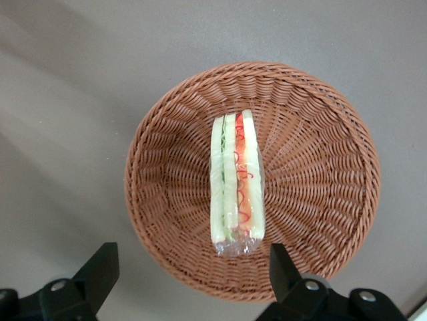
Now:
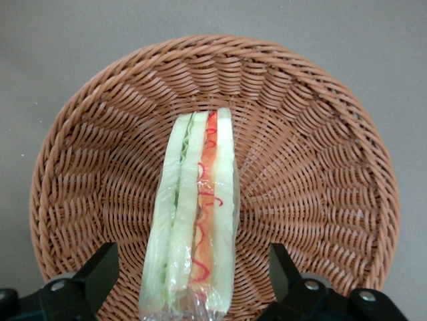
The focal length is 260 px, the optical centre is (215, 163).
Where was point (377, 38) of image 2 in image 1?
[359, 38]
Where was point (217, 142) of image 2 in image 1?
[245, 136]
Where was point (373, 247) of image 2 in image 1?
[363, 196]
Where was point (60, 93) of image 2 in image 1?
[127, 111]
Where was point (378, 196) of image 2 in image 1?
[363, 161]
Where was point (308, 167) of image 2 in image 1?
[313, 144]
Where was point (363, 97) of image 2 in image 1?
[352, 85]
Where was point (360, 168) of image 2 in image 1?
[349, 141]
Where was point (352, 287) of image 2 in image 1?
[351, 227]
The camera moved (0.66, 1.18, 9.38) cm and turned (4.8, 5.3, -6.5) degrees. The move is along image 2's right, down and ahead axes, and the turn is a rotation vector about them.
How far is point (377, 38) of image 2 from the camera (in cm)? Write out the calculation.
In image 1: (359, 38)
Lens distortion: small
Without the rotation = (359, 38) rotated by (-4.8, -5.3, 6.5) degrees = (336, 83)
Parallax in y = 83 − 38 = 45 px
Pixels from centre = 83 − 163 = -80 px
Depth = (focal length × move down − pixels from centre × move ahead) / parallax = (260 × 1.18 − (-80) × 9.38) / 45 = (306.8 − (-750.4)) / 45 = 1057.2 / 45 = 23.5 cm
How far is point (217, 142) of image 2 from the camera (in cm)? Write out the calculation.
In image 1: (245, 136)
Lens distortion: small
Without the rotation = (245, 136) rotated by (-4.8, -5.3, 6.5) degrees = (222, 160)
Parallax in y = 160 − 142 = 18 px
Pixels from centre = 160 − 163 = -3 px
Depth = (focal length × move down − pixels from centre × move ahead) / parallax = (260 × 1.18 − (-3) × 9.38) / 18 = (306.8 − (-28.14)) / 18 = 334.94 / 18 = 18.6 cm
